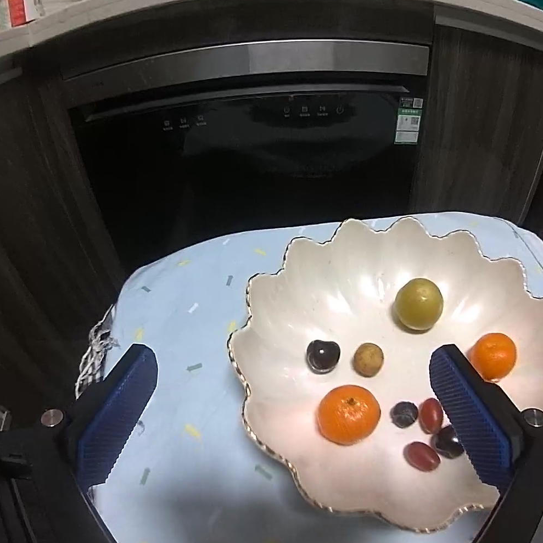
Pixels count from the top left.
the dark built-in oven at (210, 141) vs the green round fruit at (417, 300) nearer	the green round fruit
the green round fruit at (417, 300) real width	46 mm
